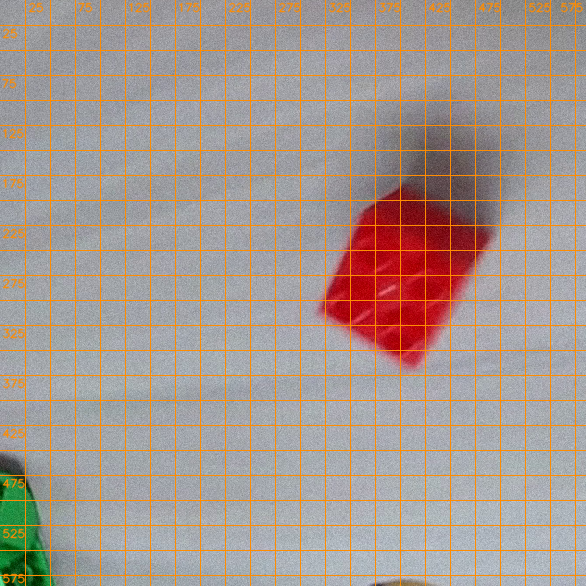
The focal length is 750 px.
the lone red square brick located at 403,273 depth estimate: 7 in
